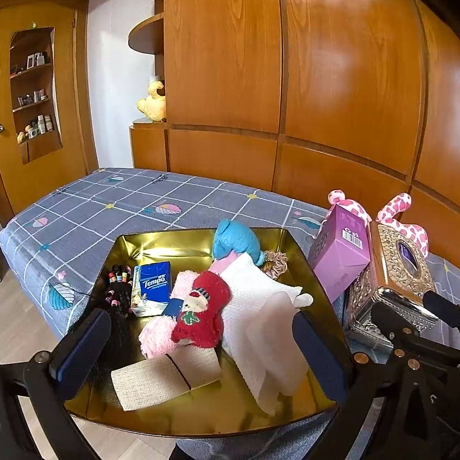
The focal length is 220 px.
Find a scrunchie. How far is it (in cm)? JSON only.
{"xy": [274, 265], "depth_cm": 31.6}
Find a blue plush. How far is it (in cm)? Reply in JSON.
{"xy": [235, 240], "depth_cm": 29.3}
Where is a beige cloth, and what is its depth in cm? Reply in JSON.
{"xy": [164, 378], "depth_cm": 17.1}
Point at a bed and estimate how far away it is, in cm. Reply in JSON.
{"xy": [96, 211], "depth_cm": 51.9}
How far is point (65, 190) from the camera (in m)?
0.67
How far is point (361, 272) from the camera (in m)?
0.23
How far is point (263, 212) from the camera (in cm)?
48.4
